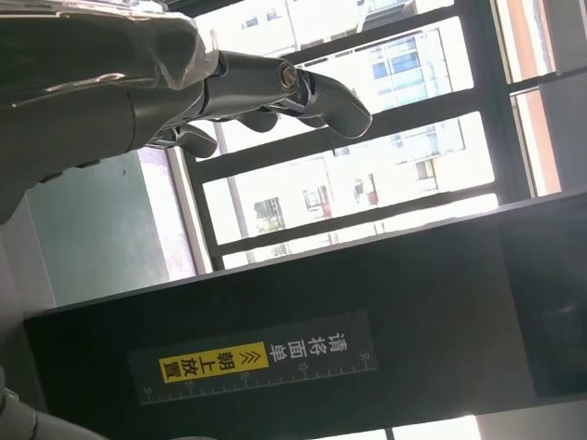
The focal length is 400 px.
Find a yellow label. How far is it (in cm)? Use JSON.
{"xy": [238, 358], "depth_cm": 33.9}
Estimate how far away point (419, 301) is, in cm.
31.0
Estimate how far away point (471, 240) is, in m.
0.300
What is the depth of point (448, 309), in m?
0.307
